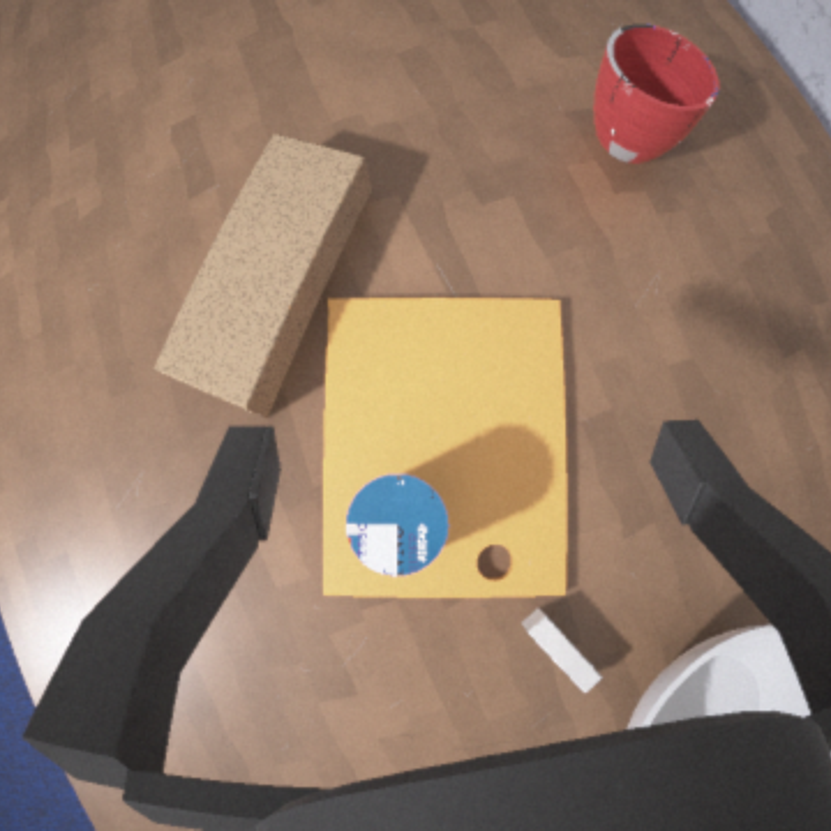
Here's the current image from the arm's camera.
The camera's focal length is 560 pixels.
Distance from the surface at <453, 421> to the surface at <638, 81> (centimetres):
26.5
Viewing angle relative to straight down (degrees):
8
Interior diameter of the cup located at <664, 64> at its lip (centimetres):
6.5
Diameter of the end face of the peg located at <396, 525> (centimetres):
4.6
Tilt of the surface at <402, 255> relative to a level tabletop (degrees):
0
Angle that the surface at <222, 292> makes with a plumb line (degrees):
90
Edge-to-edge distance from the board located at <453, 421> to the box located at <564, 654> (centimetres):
0.8
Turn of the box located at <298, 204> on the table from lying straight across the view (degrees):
68
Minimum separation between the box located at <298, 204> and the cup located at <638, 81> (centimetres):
14.9
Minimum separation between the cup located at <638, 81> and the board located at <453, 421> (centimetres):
11.4
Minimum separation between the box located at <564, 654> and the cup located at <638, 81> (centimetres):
28.3
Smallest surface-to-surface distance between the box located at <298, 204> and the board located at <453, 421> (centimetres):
0.8
